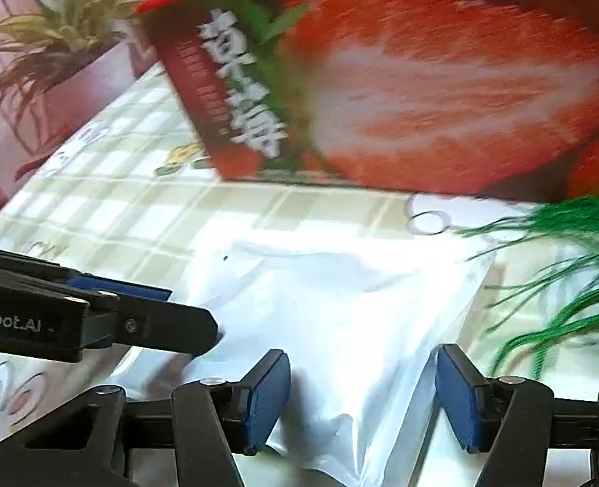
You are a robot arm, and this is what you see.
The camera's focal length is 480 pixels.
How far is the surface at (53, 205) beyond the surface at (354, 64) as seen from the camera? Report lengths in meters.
0.214
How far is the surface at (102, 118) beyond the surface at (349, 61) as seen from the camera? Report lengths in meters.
0.345
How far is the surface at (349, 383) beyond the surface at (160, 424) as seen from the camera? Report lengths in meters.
0.040
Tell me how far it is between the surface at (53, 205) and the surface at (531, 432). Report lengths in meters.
0.444
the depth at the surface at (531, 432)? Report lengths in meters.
0.069
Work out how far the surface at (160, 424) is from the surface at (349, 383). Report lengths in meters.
0.057
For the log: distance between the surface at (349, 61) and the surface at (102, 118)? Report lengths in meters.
0.440
